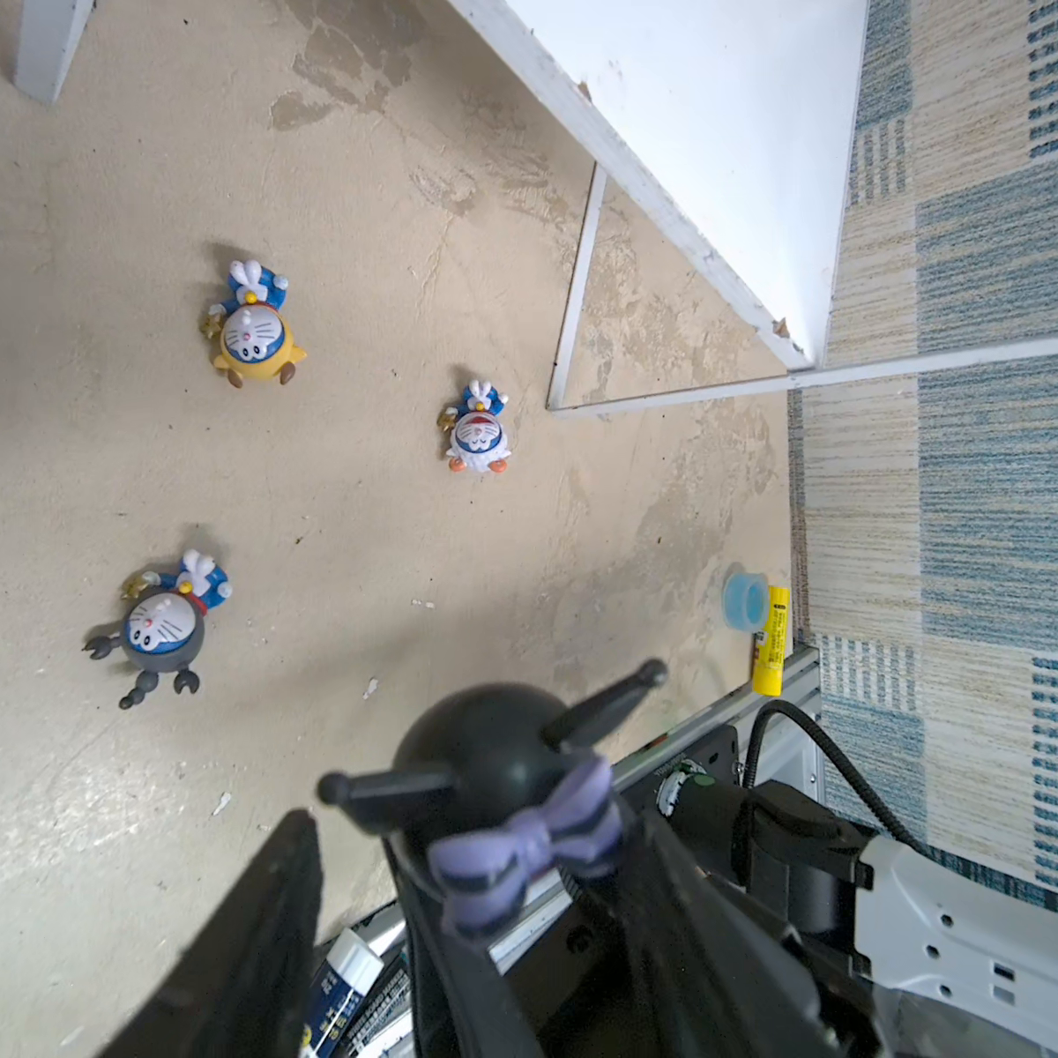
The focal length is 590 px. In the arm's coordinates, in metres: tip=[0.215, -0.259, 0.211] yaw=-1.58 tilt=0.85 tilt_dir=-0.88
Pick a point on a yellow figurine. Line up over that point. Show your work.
Yellow figurine: pixel (263, 354)
Going straight down, the gripper lands at: (180, 673)
Gap right in the picture ~ 0.029 m
Gap up in the picture ~ 0.116 m
Picture right, in the arm's axes = (cos(yaw), sin(yaw)) = (cos(-1.58), sin(-1.58)) = (-0.009, -1.000)
Picture up, in the arm's axes = (-sin(yaw), cos(yaw)) = (1.000, -0.009)
Move = gap right * picture right + gap up * picture up = 0.029 * (-0.009, -1.000) + 0.116 * (1.000, -0.009) = (0.116, -0.030) m
Target = tip + move = (0.215, -0.259) + (0.116, -0.030) = (0.331, -0.289) m
Distance to move = sqrt(0.116**2 + (-0.030)**2) = 0.120 m
Lined up before the move (within 0.02 m)? 0.120 >= 0.02, so no
